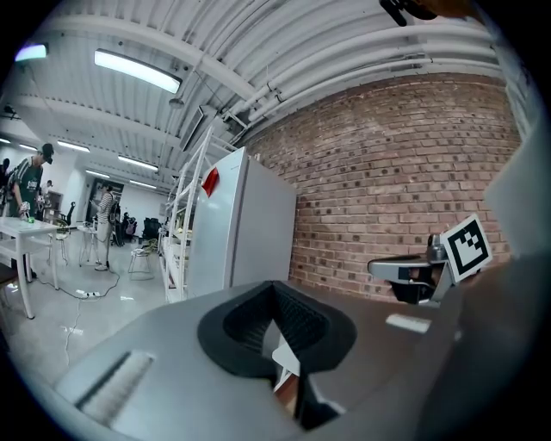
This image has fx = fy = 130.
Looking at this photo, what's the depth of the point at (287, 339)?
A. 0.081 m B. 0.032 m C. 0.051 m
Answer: A. 0.081 m
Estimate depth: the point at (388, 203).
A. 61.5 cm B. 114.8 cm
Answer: A. 61.5 cm
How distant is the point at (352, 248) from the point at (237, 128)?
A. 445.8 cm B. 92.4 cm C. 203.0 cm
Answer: C. 203.0 cm
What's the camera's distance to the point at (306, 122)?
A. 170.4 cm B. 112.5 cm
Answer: B. 112.5 cm
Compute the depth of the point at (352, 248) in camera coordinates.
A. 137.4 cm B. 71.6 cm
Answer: B. 71.6 cm
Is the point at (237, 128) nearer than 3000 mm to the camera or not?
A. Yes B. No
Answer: A. Yes
